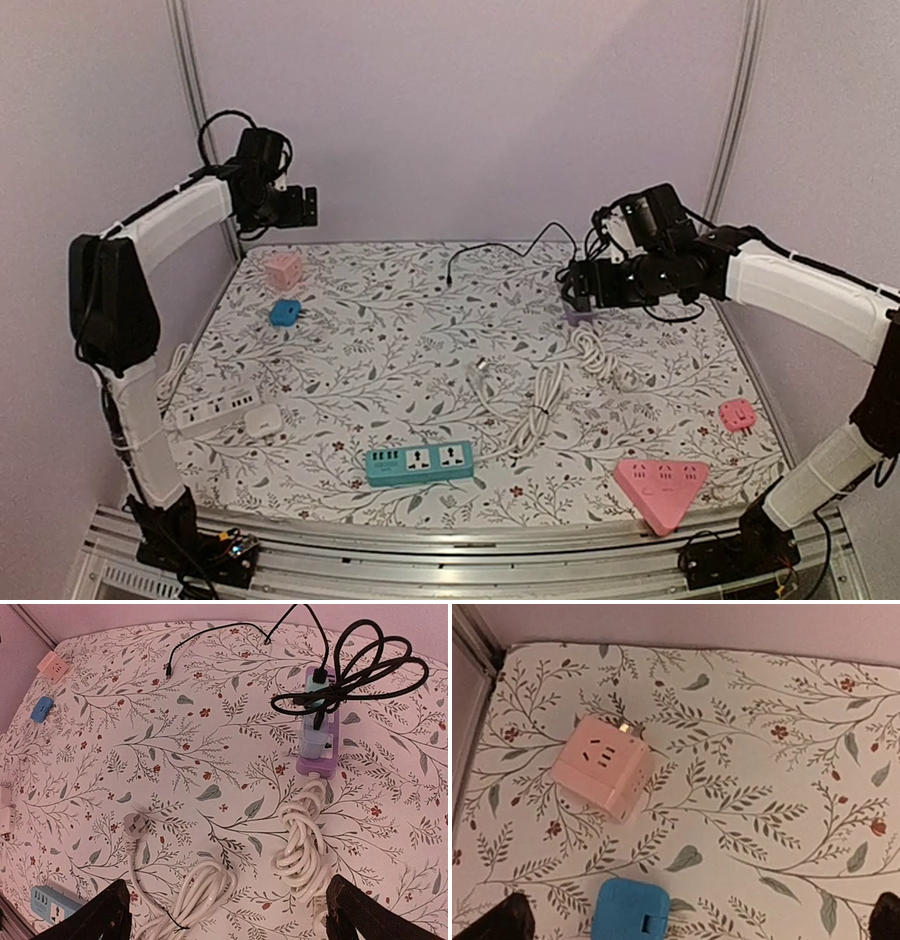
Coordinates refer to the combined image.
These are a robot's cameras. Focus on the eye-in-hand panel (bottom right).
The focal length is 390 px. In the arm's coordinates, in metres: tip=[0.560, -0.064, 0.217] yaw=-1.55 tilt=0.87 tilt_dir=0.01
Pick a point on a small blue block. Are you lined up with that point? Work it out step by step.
Small blue block: at (632, 917)
Spot straight below the gripper: (699, 903)
Gap right in the picture ~ -0.051 m
Gap up in the picture ~ -0.013 m
Picture right, in the arm's axes = (cos(yaw), sin(yaw)) = (cos(-1.55), sin(-1.55)) = (0.021, -1.000)
Picture up, in the arm's axes = (-sin(yaw), cos(yaw)) = (1.000, 0.021)
Move = gap right * picture right + gap up * picture up = -0.051 * (0.021, -1.000) + (-0.013) * (1.000, 0.021) = (-0.014, 0.051) m
Target = tip + move = (0.560, -0.064) + (-0.014, 0.051) = (0.546, -0.013) m
Distance to move = sqrt((-0.014)**2 + 0.051**2) = 0.053 m
Lined up (within 0.02 m)? 0.053 >= 0.02, so no
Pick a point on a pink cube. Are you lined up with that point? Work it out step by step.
Pink cube: at (603, 766)
Spot straight below the gripper: (699, 903)
Gap right in the picture ~ -0.071 m
Gap up in the picture ~ 0.097 m
Picture right, in the arm's axes = (cos(yaw), sin(yaw)) = (cos(-1.55), sin(-1.55)) = (0.021, -1.000)
Picture up, in the arm's axes = (-sin(yaw), cos(yaw)) = (1.000, 0.021)
Move = gap right * picture right + gap up * picture up = -0.071 * (0.021, -1.000) + 0.097 * (1.000, 0.021) = (0.096, 0.073) m
Target = tip + move = (0.560, -0.064) + (0.096, 0.073) = (0.656, 0.009) m
Distance to move = sqrt(0.096**2 + 0.073**2) = 0.121 m
Lined up (within 0.02 m)? 0.121 >= 0.02, so no
